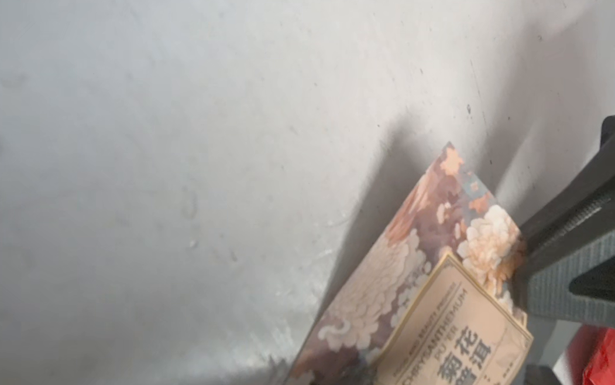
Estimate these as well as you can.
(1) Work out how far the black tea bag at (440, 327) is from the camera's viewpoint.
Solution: 4.2 inches.
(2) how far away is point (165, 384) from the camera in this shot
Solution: 3.1 inches.
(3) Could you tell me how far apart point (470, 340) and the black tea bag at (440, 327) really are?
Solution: 0.4 inches.
